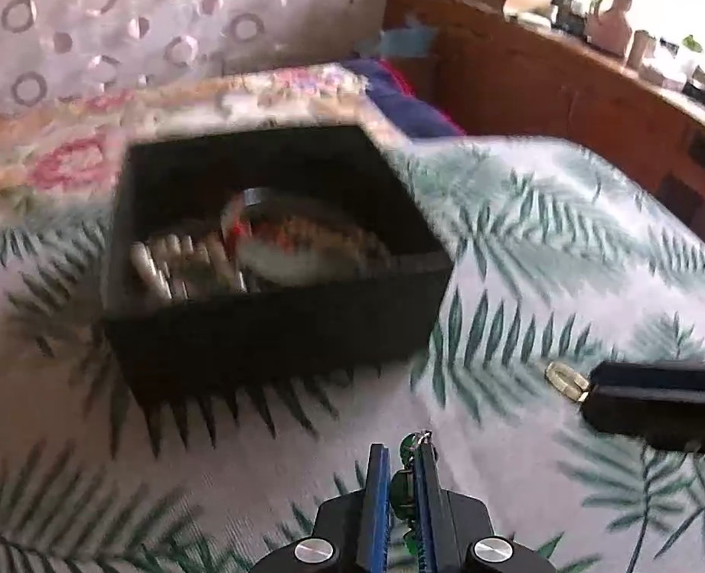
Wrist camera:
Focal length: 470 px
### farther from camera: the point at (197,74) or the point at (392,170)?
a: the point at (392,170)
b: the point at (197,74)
b

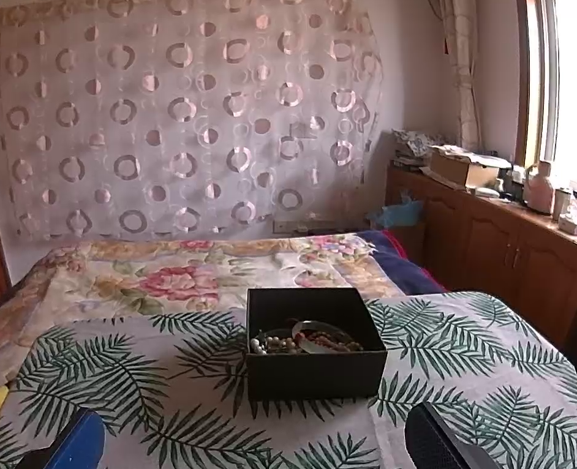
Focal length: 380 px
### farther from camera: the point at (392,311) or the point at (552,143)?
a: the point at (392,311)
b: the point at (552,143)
b

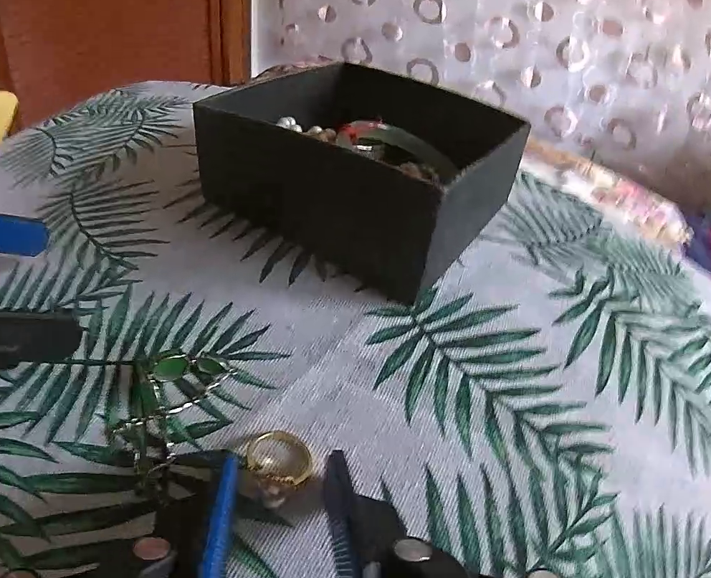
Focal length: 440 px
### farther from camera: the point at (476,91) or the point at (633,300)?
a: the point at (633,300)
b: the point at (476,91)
b

